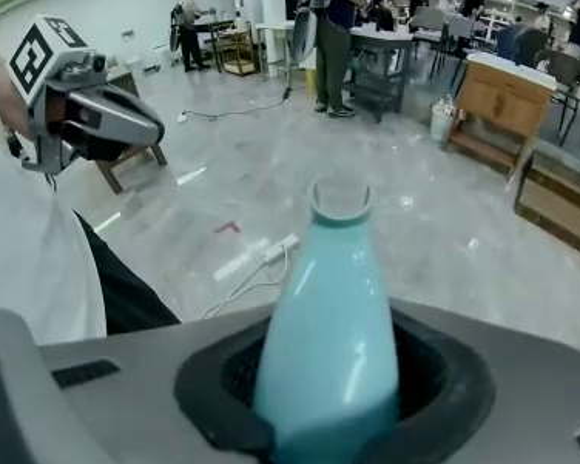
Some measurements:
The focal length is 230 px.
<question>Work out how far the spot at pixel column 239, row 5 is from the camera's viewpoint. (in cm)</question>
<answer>433.7 cm.</answer>
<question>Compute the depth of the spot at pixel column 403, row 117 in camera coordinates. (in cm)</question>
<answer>189.1 cm.</answer>
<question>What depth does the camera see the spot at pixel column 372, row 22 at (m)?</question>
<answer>1.533 m.</answer>
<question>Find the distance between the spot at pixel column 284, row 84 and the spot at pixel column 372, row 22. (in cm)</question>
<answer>146.7 cm.</answer>
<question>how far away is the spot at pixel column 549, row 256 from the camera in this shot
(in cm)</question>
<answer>83.0 cm.</answer>
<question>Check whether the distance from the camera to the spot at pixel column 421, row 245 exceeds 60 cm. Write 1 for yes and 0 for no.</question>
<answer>1</answer>
